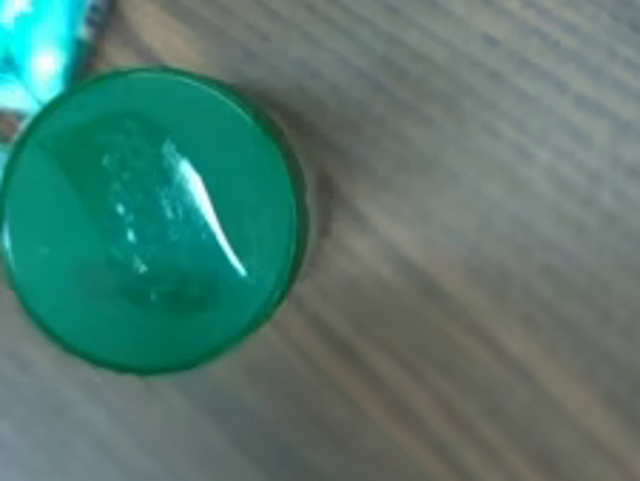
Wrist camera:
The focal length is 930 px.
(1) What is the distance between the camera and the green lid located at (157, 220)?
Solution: 19 cm
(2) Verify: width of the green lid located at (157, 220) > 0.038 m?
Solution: yes
